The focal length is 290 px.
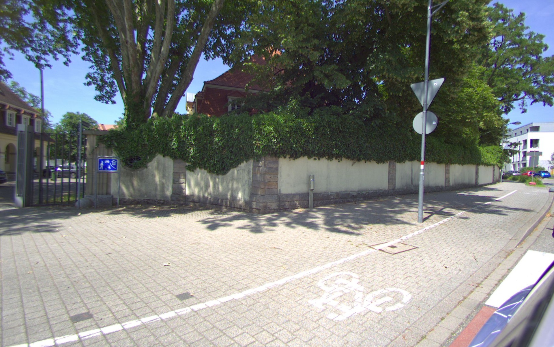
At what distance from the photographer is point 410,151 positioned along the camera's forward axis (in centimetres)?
1278

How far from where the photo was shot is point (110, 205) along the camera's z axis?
445 inches

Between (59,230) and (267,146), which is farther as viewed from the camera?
(267,146)

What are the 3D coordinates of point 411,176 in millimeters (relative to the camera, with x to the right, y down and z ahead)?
(6463, 282, 13440)

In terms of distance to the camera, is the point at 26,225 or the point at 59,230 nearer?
the point at 59,230

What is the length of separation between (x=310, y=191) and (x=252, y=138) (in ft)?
8.81

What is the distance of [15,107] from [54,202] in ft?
90.4

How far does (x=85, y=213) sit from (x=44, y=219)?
47.3 inches

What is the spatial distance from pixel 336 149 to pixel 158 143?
6860 mm

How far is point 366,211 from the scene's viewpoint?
29.1 feet

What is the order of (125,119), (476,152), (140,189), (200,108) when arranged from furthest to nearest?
(200,108) → (476,152) → (125,119) → (140,189)

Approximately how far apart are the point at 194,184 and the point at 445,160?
13.1m

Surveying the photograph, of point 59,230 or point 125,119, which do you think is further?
point 125,119

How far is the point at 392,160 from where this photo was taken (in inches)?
490

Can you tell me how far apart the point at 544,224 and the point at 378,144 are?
17.8 feet

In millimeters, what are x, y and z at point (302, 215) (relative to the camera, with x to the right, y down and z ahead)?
(855, 1270, 8417)

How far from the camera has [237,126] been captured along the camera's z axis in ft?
31.4

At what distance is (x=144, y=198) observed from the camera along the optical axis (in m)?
11.4

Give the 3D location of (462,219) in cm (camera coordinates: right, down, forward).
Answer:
(508, 126, 770)

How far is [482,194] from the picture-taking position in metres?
14.0

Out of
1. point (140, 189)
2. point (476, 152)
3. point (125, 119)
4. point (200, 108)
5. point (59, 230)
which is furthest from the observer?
point (200, 108)

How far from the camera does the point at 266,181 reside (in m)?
8.85

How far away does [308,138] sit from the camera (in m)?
9.57
